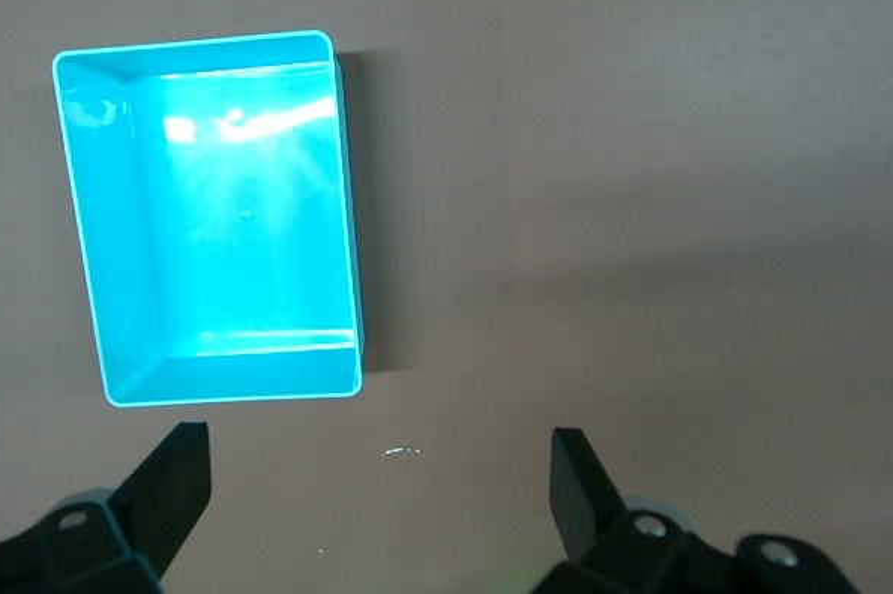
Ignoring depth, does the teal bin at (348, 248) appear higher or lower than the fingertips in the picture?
In the picture, the teal bin at (348, 248) appears higher than the fingertips.
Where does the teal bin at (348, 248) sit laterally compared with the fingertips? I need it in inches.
Probably 2.1 inches left.
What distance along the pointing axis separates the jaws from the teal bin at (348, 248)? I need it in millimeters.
Approx. 372 millimeters.
